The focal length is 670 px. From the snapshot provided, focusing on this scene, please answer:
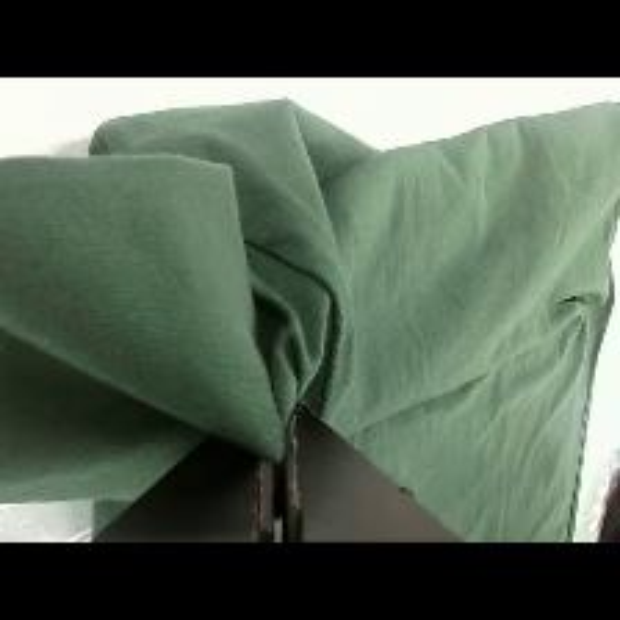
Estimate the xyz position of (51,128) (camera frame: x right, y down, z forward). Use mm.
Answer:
(-76, -62, 213)

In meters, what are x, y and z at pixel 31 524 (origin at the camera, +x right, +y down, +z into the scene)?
(-0.090, 0.071, 0.232)

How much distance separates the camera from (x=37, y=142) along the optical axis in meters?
0.21

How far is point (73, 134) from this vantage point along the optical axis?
0.22 m

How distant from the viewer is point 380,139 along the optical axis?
1.074 feet

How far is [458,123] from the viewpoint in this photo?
36.8 centimetres

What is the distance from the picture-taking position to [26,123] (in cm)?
20.7

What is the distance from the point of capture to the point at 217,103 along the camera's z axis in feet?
0.84

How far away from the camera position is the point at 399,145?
1.107 feet

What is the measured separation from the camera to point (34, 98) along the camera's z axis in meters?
0.21

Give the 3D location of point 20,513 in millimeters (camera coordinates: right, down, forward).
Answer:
(-92, 66, 228)

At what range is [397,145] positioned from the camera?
0.34 meters
